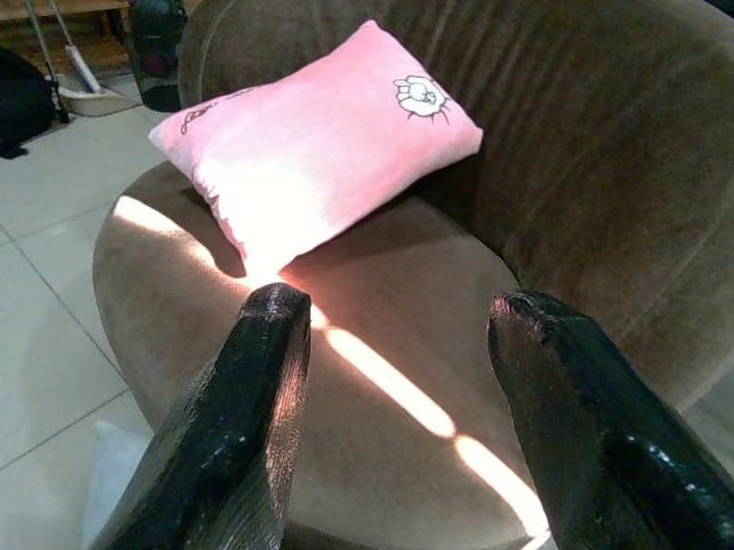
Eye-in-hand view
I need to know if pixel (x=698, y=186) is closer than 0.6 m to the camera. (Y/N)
Y
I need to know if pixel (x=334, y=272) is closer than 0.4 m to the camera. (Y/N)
N
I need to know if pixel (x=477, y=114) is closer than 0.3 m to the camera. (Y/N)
N
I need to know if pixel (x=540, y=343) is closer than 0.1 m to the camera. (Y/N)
Y
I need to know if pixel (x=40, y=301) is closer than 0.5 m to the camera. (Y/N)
N
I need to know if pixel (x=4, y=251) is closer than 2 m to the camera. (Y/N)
Y
